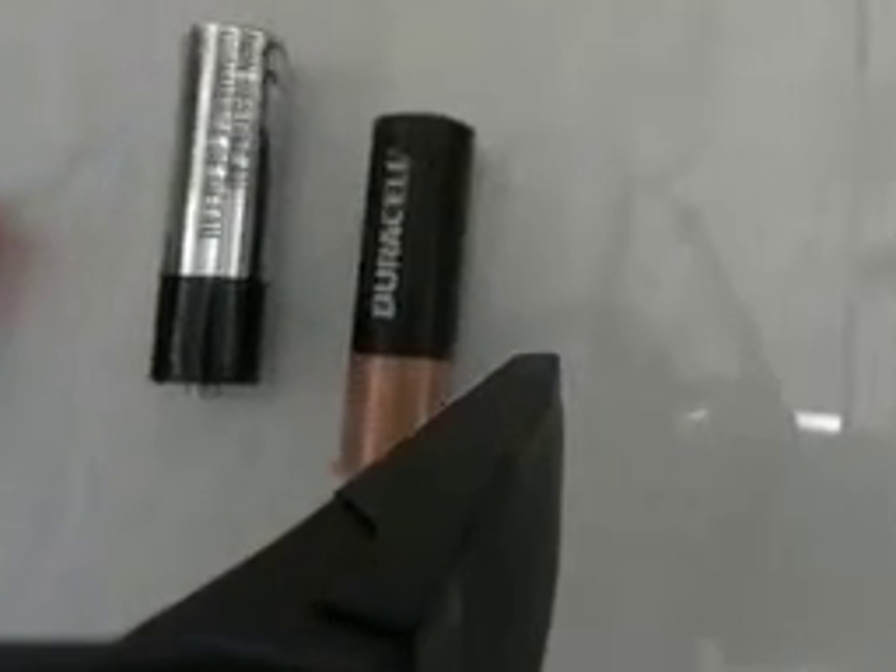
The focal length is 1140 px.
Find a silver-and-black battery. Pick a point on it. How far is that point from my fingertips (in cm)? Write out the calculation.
Where the fingertips would meet: at (725, 405), depth: about 11.0 cm
Silver-and-black battery: at (211, 306), depth: about 14.7 cm
Forward = object depth - fingertip depth = 14.7 - 11.0 = 3.7 cm
Right of the fingertips: about -6.3 cm
Down from the fingertips: about -0.6 cm
Total distance = sqrt(forward^2 + right^2 + down^2) = sqrt(3.7^2 + (-6.3)^2 + (-0.6)^2) = 7.3 cm
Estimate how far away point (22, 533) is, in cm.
15.3
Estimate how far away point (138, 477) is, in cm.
15.5
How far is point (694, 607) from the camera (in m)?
0.157
